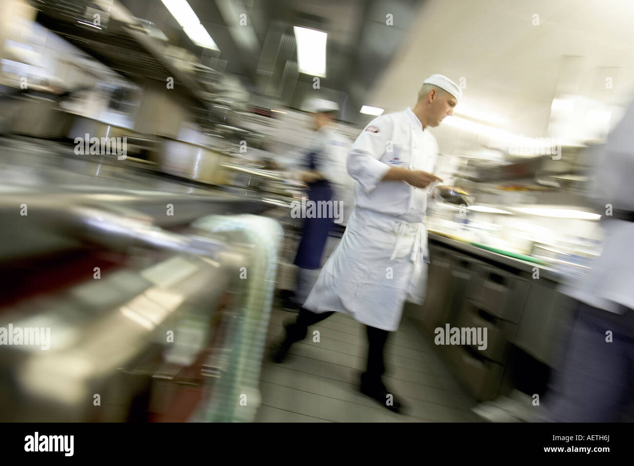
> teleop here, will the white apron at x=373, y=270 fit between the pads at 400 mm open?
No
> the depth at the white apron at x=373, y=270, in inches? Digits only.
100.9
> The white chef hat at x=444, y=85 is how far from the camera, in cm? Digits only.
254.7
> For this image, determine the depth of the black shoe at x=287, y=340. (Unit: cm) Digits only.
280.9
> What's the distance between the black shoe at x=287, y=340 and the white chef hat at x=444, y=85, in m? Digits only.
1.599
